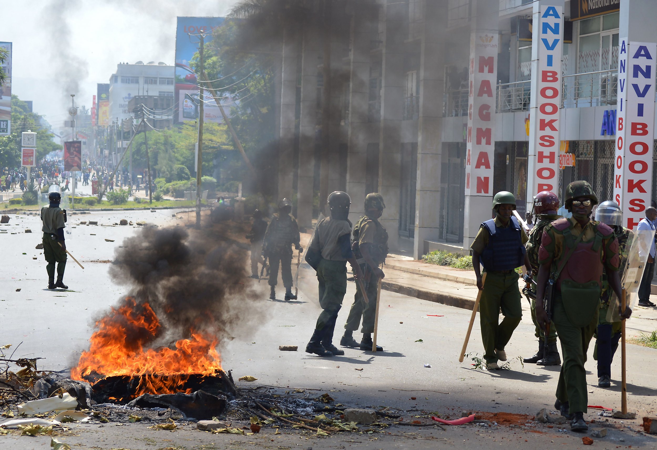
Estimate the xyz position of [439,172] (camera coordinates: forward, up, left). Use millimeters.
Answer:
(20297, 1438, -3055)

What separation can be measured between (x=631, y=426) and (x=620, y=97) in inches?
391

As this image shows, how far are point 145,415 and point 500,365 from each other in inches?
153

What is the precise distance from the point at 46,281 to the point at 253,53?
6.72 meters

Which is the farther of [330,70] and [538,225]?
[330,70]

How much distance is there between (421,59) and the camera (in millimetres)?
11062

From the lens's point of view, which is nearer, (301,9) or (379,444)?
(379,444)

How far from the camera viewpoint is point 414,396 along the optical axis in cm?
633

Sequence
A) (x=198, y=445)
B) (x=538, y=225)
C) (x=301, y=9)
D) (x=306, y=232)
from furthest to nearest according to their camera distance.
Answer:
(x=306, y=232), (x=301, y=9), (x=538, y=225), (x=198, y=445)

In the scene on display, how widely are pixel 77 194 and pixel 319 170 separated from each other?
50.9 m

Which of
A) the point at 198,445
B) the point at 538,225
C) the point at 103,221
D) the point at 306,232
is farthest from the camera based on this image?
the point at 103,221

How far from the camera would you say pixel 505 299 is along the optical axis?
744 centimetres

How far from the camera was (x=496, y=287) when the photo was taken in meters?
7.41

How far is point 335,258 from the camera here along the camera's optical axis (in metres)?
8.02

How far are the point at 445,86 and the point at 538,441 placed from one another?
1578cm

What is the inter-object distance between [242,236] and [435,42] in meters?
5.71

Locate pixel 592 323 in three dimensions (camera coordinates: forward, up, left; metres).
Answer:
(5.44, -0.73, -1.96)

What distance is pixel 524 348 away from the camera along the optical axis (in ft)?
29.1

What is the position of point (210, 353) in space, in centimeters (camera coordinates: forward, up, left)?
(660, -115, 106)

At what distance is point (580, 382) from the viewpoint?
5242mm

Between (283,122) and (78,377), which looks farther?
(283,122)

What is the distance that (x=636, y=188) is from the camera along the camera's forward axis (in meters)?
13.5

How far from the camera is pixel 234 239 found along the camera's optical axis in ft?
41.8
